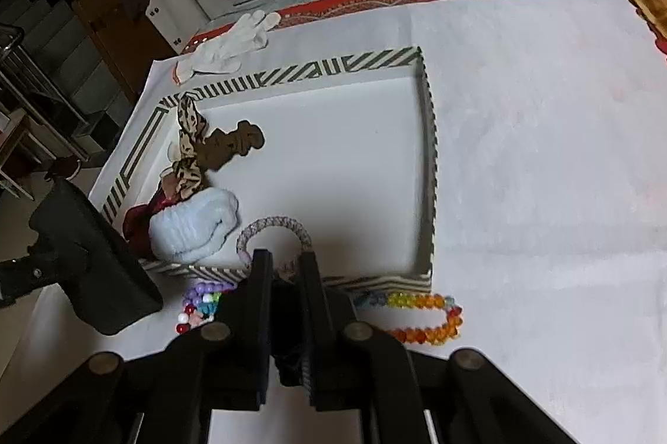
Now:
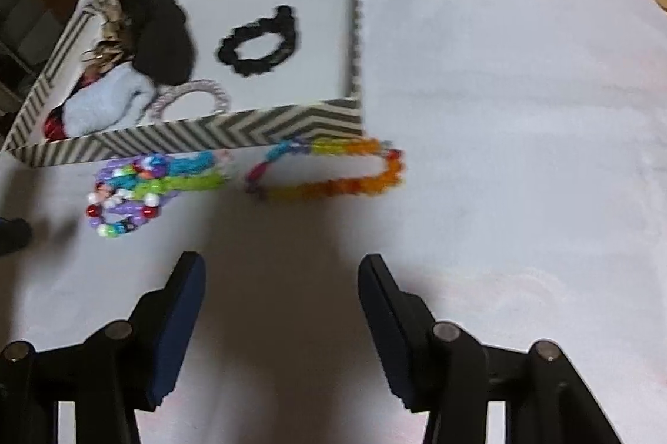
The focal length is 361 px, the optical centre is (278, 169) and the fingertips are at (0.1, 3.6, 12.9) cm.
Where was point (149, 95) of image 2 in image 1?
[231, 224]
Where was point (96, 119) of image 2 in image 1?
[182, 243]
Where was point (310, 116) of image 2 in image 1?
[389, 280]
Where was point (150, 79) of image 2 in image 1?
[231, 210]
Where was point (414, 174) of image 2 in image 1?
[469, 326]
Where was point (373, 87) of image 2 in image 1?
[441, 242]
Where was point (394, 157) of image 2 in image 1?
[455, 313]
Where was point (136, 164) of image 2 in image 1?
[225, 293]
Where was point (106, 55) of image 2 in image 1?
[187, 181]
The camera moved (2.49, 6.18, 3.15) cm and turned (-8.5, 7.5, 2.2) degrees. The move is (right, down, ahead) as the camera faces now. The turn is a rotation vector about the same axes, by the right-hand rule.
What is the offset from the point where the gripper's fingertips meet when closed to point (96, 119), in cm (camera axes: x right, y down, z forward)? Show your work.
Same point in image 1: (182, 243)
Lens distortion: too large to triangulate
Depth: about 25.2 cm
Right of the camera: about -14.0 cm
Down from the camera: about -3.8 cm
Offset = (right, down, depth) - fingertips = (-14.0, -3.8, 25.2) - (0.1, 3.6, 12.9) = (-14.1, -7.4, 12.3) cm
Between the fingers? no
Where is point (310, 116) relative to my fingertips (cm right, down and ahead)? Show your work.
Same point in image 1: (389, 280)
Lens distortion: too large to triangulate
Depth: about 18.5 cm
Right of the camera = (x - centre x) * depth / focal length = (310 - 278) * 18.5 / 361 = 1.6 cm
Down from the camera = (y - centre y) * depth / focal length = (116 - 169) * 18.5 / 361 = -2.7 cm
Offset = (right, down, depth) - fingertips = (1.6, -2.7, 18.5) - (0.1, 3.6, 12.9) = (1.5, -6.3, 5.6) cm
Between the fingers? no
